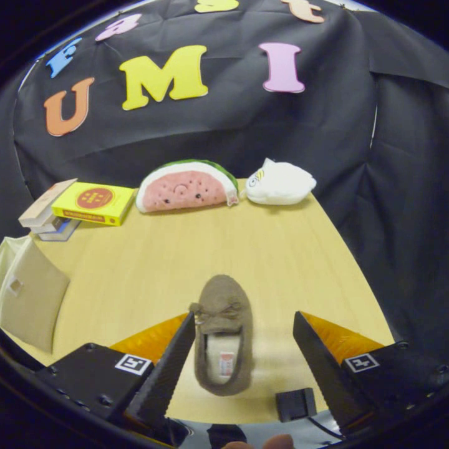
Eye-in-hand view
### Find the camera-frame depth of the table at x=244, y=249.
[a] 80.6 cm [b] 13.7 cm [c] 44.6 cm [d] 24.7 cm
c

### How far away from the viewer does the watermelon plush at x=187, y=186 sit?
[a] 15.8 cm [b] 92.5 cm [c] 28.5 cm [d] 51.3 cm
d

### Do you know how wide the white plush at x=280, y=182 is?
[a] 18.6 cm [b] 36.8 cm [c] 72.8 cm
a

